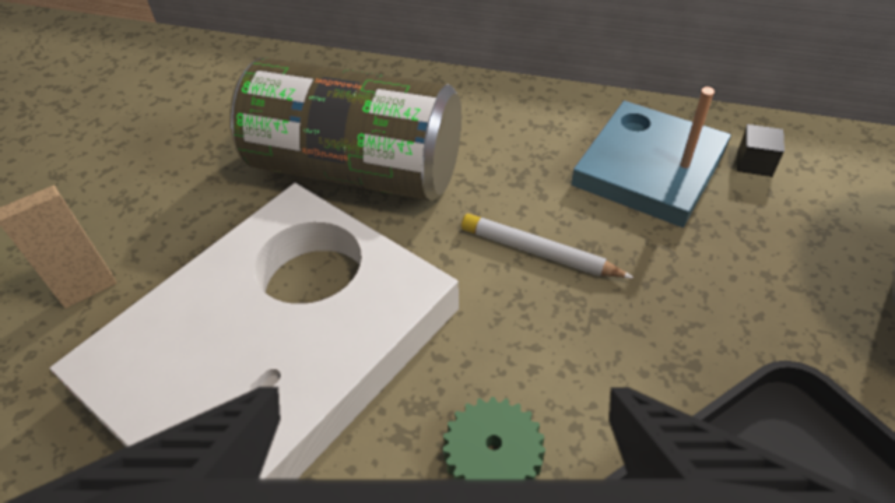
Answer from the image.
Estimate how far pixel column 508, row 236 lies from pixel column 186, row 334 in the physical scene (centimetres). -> 17 cm.
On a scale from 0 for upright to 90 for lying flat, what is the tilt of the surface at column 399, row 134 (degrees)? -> 43 degrees.
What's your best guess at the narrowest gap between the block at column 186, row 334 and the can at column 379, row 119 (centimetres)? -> 1 cm.
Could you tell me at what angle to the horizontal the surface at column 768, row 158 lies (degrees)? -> 90 degrees.
